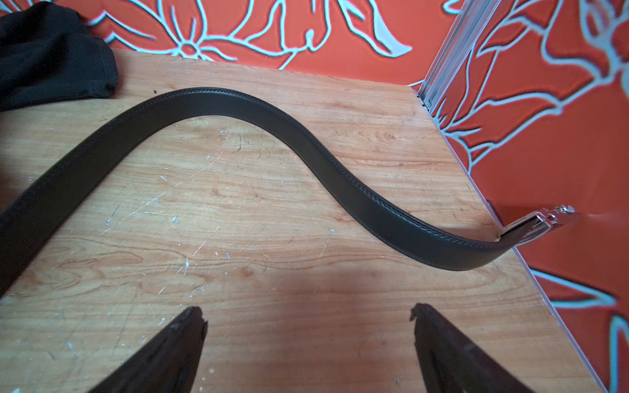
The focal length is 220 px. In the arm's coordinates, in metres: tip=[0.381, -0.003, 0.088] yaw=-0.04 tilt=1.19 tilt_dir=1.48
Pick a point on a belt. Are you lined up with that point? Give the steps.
Belt: pixel (272, 112)
Where the gripper would land, going straight down: (295, 348)
Error right in the picture ≈ -0.042 m
Error up in the picture ≈ 0.215 m
Picture right, in the arm's axes = (cos(yaw), sin(yaw)) = (cos(-0.04), sin(-0.04)) = (0.999, -0.040)
Picture up, in the arm's axes = (-sin(yaw), cos(yaw)) = (0.040, 0.999)
Move = error right * picture right + error up * picture up = -0.042 * (0.999, -0.040) + 0.215 * (0.040, 0.999) = (-0.033, 0.216) m
New position = tip + move = (0.381, -0.003) + (-0.033, 0.216) = (0.348, 0.213) m
Length of the move = sqrt((-0.033)^2 + 0.216^2) = 0.219 m
Lined up (within 0.02 m)? 0.219 >= 0.02, so no
